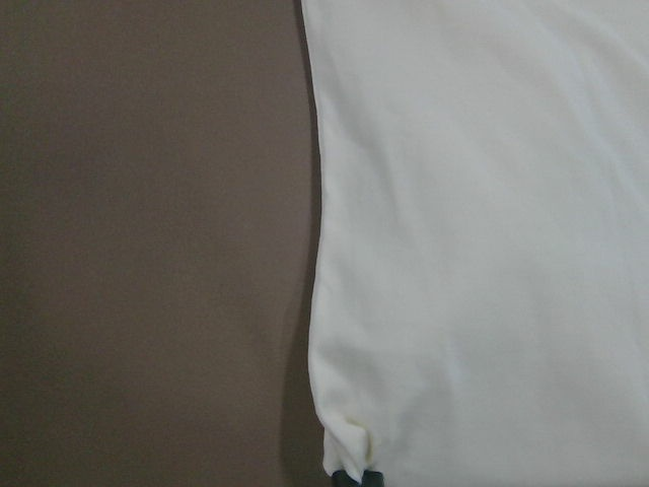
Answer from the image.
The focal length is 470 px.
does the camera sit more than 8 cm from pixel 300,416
Yes.

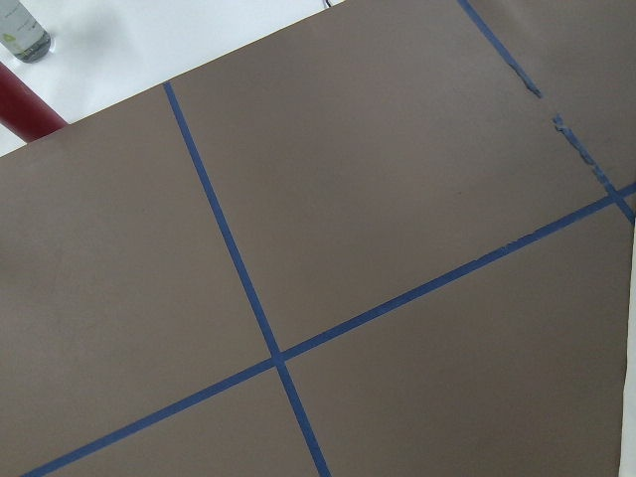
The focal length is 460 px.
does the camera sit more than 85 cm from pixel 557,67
No.

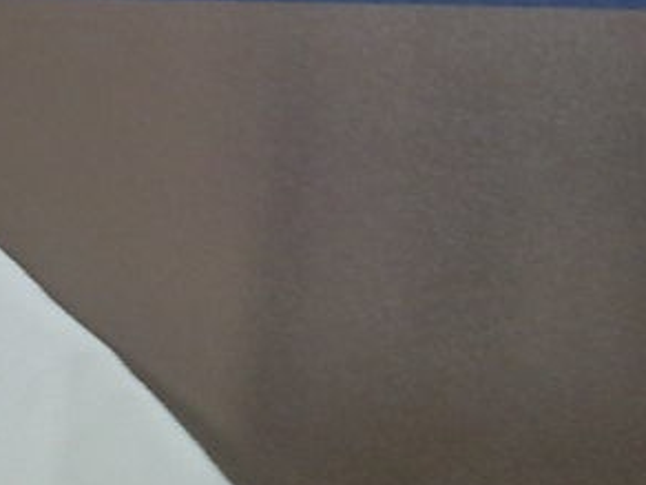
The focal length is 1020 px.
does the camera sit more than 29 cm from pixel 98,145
No.

